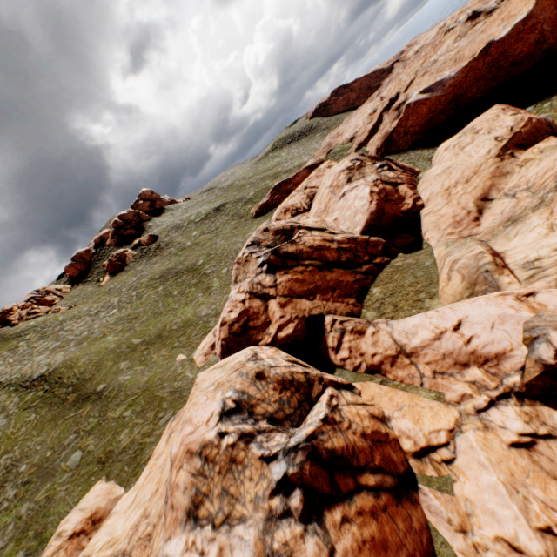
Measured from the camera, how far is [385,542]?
9570 mm

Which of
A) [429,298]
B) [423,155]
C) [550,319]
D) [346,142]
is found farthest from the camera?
[346,142]

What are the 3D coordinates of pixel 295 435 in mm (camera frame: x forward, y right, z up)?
(11406, 695, -6434)

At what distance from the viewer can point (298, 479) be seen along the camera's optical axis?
32.6 ft

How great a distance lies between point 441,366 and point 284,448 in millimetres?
9591

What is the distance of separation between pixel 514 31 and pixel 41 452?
67954 mm

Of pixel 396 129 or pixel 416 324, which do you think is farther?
pixel 396 129

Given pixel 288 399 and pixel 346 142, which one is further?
pixel 346 142

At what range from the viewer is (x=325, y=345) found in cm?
1939

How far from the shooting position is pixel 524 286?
1480cm

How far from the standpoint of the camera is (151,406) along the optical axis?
893 inches

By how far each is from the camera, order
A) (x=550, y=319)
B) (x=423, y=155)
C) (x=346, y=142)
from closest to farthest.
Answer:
(x=550, y=319) → (x=423, y=155) → (x=346, y=142)

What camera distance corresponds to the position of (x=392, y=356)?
16688 millimetres

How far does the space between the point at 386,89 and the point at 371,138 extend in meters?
25.4

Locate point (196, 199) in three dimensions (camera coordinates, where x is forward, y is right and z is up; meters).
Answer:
(74.62, -22.04, 21.10)

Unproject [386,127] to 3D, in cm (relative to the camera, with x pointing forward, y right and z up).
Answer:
(4244, 1651, 2301)

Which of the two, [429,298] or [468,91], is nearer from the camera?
[429,298]

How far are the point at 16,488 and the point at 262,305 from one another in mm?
23603

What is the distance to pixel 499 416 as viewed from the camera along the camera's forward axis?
12.1 meters

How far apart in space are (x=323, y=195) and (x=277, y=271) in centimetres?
1724

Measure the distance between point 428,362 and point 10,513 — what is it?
3057 cm

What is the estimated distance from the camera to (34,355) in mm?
36969

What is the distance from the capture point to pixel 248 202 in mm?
56250
